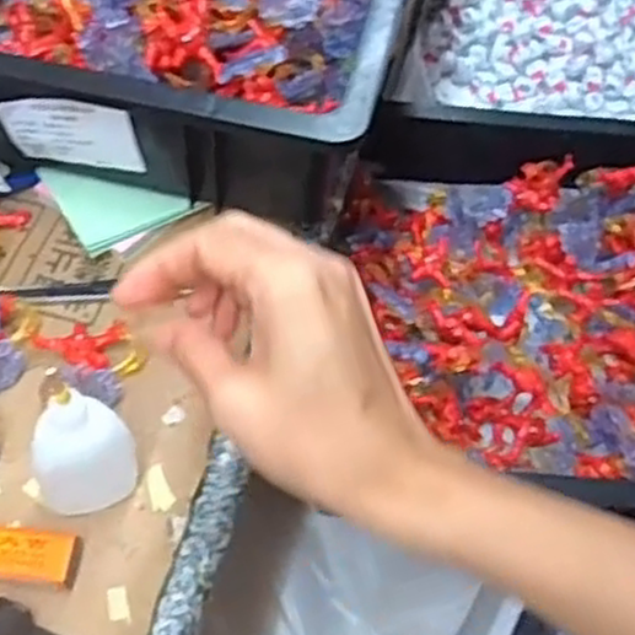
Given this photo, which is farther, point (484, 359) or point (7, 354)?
point (484, 359)

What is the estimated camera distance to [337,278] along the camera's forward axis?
1.053ft

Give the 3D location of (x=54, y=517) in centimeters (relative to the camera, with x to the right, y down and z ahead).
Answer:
(-12.2, 9.2, 43.2)

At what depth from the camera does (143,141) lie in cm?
49.8

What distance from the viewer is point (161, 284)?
1.115 ft

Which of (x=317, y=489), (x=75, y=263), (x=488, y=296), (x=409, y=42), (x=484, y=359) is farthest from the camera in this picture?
(x=409, y=42)

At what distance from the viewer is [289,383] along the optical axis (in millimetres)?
308

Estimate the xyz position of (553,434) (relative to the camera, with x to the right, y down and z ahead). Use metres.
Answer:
(0.153, 0.075, 0.619)

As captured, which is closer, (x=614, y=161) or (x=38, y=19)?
(x=38, y=19)

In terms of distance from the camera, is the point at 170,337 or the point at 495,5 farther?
the point at 495,5

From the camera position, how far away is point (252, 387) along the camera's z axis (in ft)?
1.027

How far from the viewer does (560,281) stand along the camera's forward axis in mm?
681

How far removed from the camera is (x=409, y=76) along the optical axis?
94.3cm

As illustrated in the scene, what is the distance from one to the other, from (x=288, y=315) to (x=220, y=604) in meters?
0.389

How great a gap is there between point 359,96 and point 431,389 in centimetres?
22.8

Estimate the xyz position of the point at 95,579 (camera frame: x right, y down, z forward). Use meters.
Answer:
(-0.100, 0.117, 0.420)

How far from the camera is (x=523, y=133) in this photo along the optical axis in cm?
69.7

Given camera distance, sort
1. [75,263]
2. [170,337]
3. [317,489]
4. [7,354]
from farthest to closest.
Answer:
1. [75,263]
2. [7,354]
3. [170,337]
4. [317,489]

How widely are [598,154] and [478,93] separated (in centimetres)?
29.2

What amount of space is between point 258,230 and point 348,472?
0.094 m

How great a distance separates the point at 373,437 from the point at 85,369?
20.0 centimetres

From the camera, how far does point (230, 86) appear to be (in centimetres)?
50.9
